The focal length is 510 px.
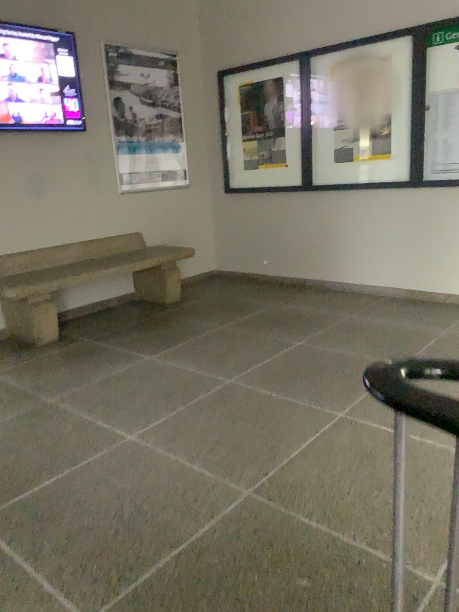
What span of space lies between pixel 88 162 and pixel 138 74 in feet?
3.18

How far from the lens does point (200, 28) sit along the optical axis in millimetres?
4934

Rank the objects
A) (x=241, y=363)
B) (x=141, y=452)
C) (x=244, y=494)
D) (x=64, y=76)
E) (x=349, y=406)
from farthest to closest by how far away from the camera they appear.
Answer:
(x=64, y=76) → (x=241, y=363) → (x=349, y=406) → (x=141, y=452) → (x=244, y=494)

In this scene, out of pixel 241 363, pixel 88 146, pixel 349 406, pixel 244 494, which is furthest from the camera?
pixel 88 146

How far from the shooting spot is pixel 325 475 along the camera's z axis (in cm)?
191

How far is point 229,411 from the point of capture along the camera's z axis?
98.0 inches

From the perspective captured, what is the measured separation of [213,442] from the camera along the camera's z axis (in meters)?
2.21

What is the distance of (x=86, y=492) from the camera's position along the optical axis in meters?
1.90

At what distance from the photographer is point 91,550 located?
1.61 metres

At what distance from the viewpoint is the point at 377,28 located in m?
3.82

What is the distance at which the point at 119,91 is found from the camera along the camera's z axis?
437 centimetres

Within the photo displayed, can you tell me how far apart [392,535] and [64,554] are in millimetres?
1344

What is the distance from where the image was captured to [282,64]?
439cm

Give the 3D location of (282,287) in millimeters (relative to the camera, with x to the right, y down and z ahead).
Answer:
(503, -116, 4773)

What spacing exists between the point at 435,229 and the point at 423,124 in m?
0.78

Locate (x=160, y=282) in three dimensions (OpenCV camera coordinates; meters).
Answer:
(-0.59, -0.15, 4.39)

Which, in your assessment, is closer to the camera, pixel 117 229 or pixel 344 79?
pixel 344 79

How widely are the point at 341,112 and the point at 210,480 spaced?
327cm

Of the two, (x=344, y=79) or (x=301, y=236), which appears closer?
(x=344, y=79)

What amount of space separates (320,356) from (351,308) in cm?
106

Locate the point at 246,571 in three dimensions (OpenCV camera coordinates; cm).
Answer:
(5, 80, 149)

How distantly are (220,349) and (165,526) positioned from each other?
5.56 feet

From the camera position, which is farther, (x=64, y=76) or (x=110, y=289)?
(x=110, y=289)
